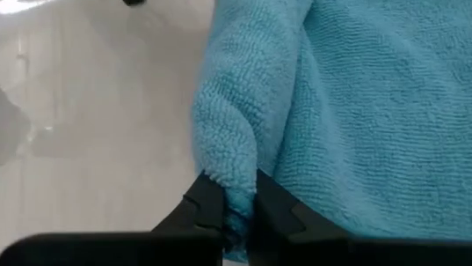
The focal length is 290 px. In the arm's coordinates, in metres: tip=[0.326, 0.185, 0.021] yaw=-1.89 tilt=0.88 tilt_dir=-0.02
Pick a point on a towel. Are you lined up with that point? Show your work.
Towel: at (348, 96)
Going straight down, the gripper lands at: (236, 171)
Offset right in the image ≈ 0.052 m
Offset up in the image ≈ 0.047 m
Image right, in the arm's axes = (cos(yaw), sin(yaw)) = (cos(-1.89), sin(-1.89)) = (-0.314, -0.949)
Image up, in the arm's axes = (-sin(yaw), cos(yaw)) = (0.949, -0.314)
Move = offset right · image right + offset up · image up = 0.052 · (-0.314, -0.949) + 0.047 · (0.949, -0.314) = (0.028, -0.064) m
New position = tip + move = (0.326, 0.185) + (0.028, -0.064) = (0.354, 0.121) m
Length of the move = √(0.028² + (-0.064)²) = 0.070 m
Lined up (within 0.02 m)? 0.070 ≥ 0.02, so no
